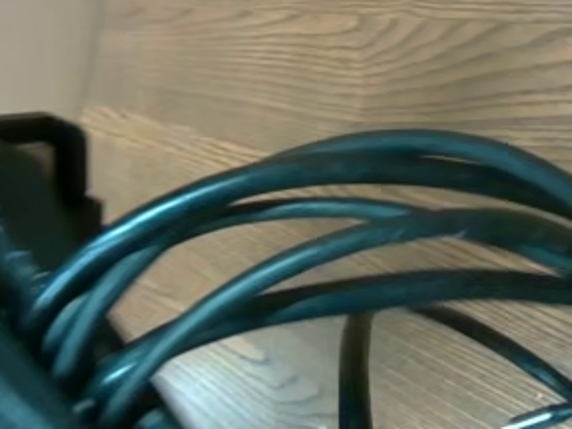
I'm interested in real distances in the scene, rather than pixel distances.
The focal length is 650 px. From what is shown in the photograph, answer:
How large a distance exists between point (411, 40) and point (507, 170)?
1.289 ft

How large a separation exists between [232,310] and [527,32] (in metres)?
0.361

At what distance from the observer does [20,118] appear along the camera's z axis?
167mm

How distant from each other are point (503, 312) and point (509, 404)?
0.181ft

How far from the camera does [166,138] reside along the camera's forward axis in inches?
27.98

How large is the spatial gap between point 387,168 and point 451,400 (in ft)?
1.124

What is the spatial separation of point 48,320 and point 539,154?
1.092 ft

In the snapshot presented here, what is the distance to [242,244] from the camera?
1.932ft

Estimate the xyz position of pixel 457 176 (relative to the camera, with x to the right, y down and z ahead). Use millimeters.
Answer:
(26, -6, 96)

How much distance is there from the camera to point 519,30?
15.57 inches

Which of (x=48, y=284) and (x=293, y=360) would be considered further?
(x=293, y=360)

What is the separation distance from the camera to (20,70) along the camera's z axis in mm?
842

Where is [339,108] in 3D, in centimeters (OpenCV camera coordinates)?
(4.4, -8.3, 51.3)

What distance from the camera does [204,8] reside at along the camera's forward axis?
68.4cm

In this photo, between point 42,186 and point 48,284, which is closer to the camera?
point 48,284

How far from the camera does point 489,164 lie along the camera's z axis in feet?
0.312

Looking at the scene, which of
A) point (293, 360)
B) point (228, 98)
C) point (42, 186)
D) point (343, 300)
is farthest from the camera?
point (228, 98)

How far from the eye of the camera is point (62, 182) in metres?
0.170

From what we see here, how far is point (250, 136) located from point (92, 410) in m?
0.507

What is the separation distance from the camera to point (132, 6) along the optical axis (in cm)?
80.6

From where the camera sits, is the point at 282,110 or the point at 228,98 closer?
the point at 282,110

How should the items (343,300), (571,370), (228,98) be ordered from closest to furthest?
(343,300) → (571,370) → (228,98)

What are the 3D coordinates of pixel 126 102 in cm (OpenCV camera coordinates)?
(-18.1, -12.9, 78.8)
